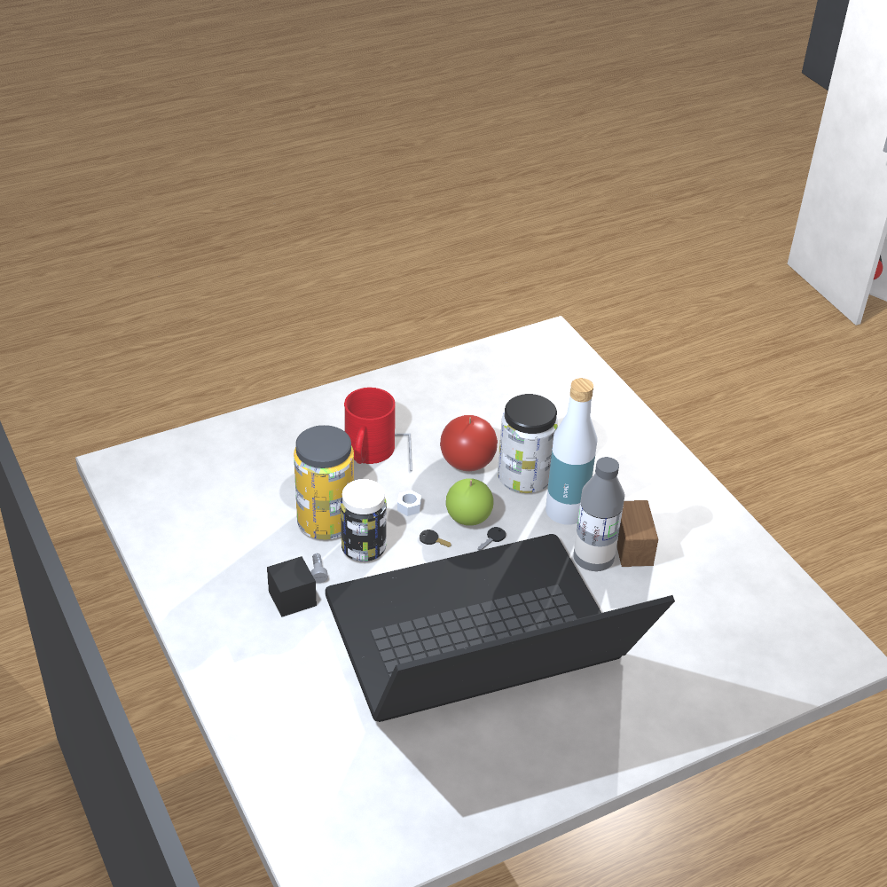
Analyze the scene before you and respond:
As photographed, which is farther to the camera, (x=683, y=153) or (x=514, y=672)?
(x=683, y=153)

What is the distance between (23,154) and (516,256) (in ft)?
4.695

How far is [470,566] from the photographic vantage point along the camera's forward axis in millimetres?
1896

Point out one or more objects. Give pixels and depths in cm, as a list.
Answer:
- jar (364, 520): 185.1 cm
- laptop (474, 615): 183.0 cm

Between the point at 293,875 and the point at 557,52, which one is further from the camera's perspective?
the point at 557,52

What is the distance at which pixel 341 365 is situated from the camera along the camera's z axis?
10.613ft

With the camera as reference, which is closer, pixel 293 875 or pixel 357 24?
pixel 293 875

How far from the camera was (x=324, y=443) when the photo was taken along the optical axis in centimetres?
186.6

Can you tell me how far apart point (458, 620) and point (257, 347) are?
62.66 inches

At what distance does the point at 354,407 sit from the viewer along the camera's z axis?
81.44 inches

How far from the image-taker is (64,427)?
9.981ft

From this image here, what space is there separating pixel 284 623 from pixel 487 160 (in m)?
2.391

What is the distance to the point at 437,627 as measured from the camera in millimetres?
1811

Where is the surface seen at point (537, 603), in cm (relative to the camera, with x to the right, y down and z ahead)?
(12.4, 21.2, 184.8)

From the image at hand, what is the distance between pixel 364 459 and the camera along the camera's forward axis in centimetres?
203.3

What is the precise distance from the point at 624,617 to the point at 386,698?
290mm

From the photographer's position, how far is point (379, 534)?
1882 mm

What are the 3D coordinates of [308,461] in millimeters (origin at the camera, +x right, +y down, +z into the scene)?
(-179, 24, 1847)
